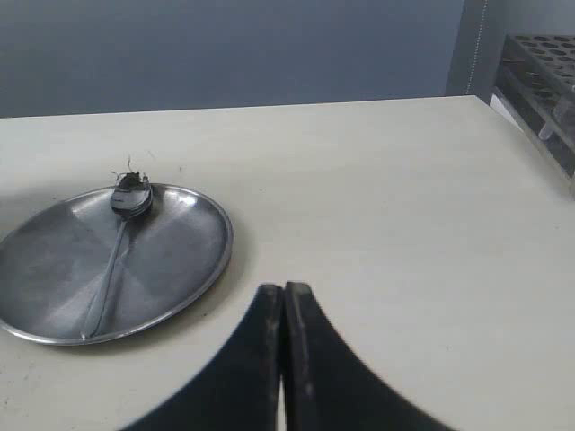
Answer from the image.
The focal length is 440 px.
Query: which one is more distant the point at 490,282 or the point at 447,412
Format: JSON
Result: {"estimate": "point at 490,282"}
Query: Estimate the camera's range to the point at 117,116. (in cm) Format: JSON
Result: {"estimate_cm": 65.4}
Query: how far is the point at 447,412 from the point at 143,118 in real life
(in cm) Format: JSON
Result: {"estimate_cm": 53.7}
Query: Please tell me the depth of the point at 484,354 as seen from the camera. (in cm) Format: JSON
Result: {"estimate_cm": 31.5}
